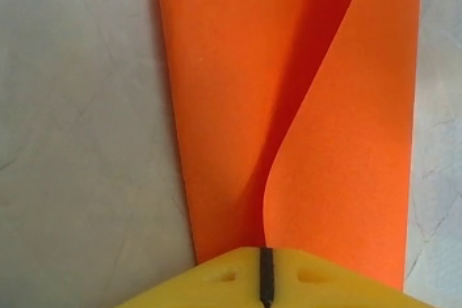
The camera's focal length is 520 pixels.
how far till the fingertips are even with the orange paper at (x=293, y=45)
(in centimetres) 2.0 cm
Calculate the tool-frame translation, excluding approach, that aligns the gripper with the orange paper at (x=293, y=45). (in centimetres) right by 0.5 cm; up by 3.7 cm
